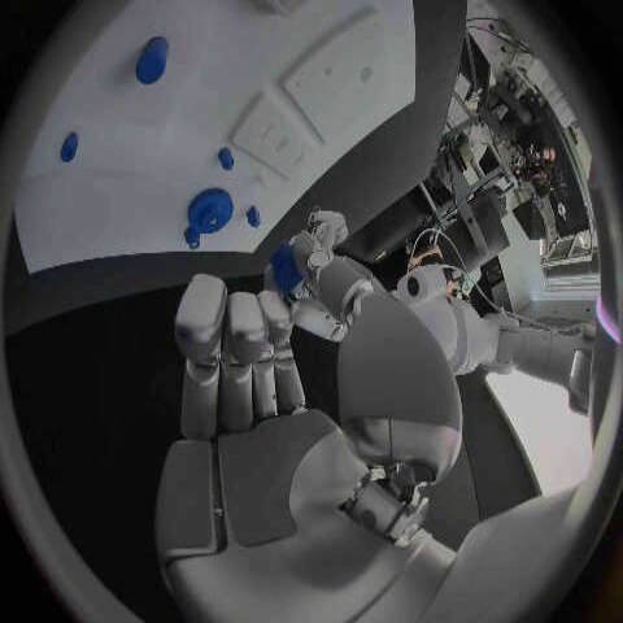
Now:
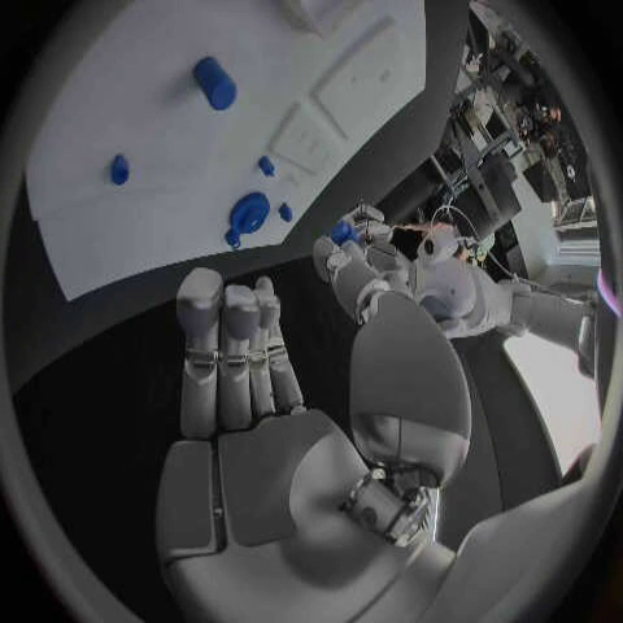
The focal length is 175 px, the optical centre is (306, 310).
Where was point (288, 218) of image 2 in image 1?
[257, 224]
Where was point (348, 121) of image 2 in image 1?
[324, 122]
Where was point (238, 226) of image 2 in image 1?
[196, 224]
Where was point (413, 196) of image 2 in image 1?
[401, 225]
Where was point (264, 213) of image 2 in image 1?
[227, 214]
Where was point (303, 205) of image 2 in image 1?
[274, 213]
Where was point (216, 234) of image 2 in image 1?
[173, 229]
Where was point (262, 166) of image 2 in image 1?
[223, 160]
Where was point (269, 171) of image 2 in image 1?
[231, 167]
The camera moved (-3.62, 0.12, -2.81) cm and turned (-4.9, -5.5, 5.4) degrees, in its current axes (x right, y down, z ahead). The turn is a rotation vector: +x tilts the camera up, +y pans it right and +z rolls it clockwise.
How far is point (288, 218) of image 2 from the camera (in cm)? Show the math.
In image 1: (257, 224)
Lens distortion: too large to triangulate
Depth ≈ 27.1 cm
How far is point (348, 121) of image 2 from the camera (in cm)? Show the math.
In image 1: (324, 122)
Lens distortion: too large to triangulate
Depth ≈ 17.4 cm
